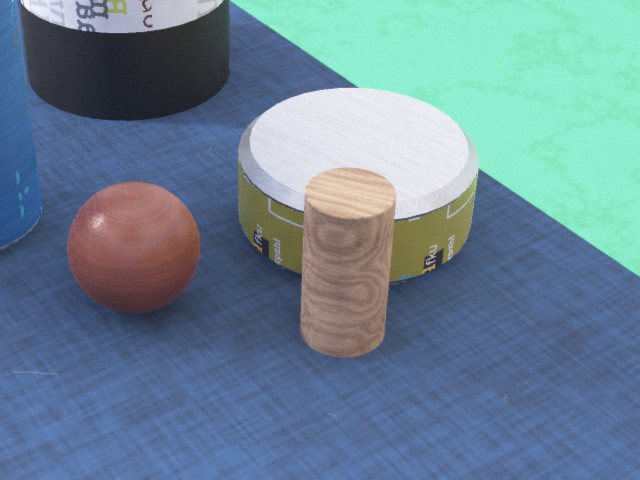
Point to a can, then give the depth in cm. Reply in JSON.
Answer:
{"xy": [363, 140], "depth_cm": 42.7}

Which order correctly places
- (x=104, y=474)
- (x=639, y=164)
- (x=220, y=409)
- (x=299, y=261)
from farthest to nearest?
(x=639, y=164), (x=299, y=261), (x=220, y=409), (x=104, y=474)

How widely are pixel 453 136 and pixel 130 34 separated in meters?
0.138

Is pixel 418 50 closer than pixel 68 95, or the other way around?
pixel 68 95

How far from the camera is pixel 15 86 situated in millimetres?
397

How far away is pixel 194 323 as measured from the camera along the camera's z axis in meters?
0.398

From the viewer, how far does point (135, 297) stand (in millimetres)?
380

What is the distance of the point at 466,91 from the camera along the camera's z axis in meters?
2.062

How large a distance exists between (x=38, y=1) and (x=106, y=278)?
155 mm

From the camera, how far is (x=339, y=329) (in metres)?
0.380

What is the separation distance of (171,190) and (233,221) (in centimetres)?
3.1

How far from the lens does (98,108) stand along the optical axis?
0.497 metres

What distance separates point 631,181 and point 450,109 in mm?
329

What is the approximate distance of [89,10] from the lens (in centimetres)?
47.1

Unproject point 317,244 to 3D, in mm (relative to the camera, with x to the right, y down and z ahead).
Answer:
(-1, 1, 365)

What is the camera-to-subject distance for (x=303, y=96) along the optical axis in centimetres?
45.1

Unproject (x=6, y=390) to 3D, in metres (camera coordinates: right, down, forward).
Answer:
(-0.096, 0.046, 0.370)

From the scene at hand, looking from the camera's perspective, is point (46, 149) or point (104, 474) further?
point (46, 149)
